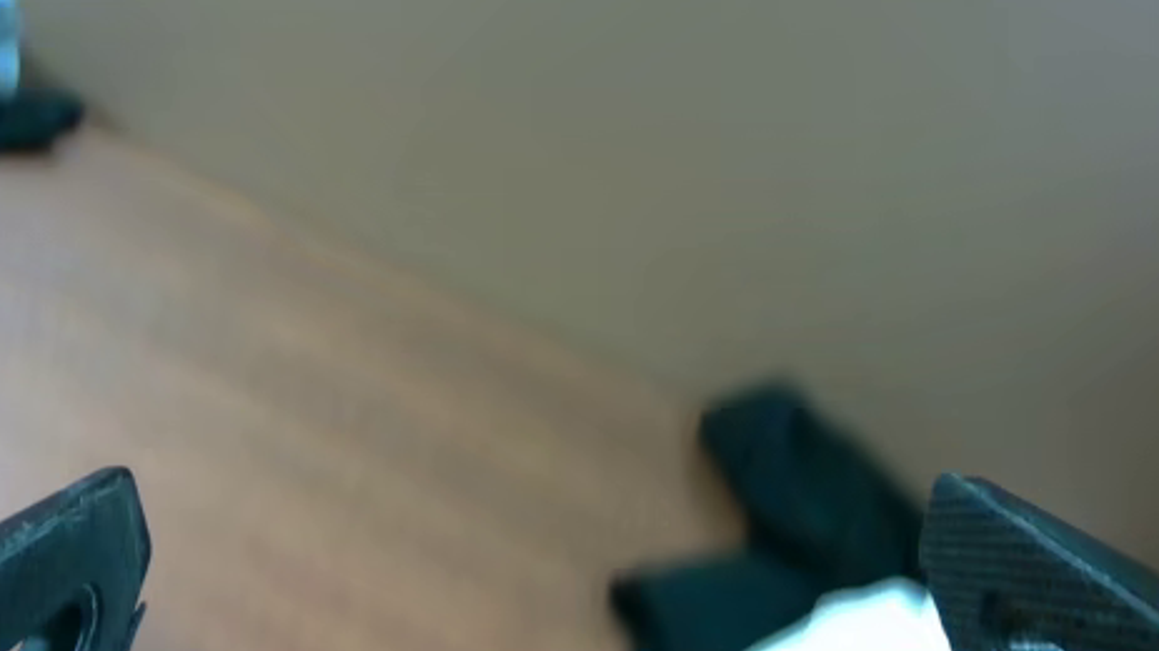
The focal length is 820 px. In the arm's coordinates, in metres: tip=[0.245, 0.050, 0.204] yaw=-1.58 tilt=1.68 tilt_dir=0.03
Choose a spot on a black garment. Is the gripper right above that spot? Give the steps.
Black garment: pixel (829, 517)
Where the gripper would land: below the picture
Error right in the picture ≈ 0.237 m
Error up in the picture ≈ 0.318 m
Picture right, in the arm's axes = (cos(yaw), sin(yaw)) = (cos(-1.58), sin(-1.58)) = (-0.009, -1.000)
Picture up, in the arm's axes = (-sin(yaw), cos(yaw)) = (1.000, -0.009)
Move = error right × picture right + error up × picture up = 0.237 × (-0.009, -1.000) + 0.318 × (1.000, -0.009) = (0.316, -0.240) m
New position = tip + move = (0.245, 0.050) + (0.316, -0.240) = (0.561, -0.190) m
Distance to move = √(0.316² + (-0.240)²) = 0.397 m
Lined up (within 0.02 m)? 0.397 ≥ 0.02, so no
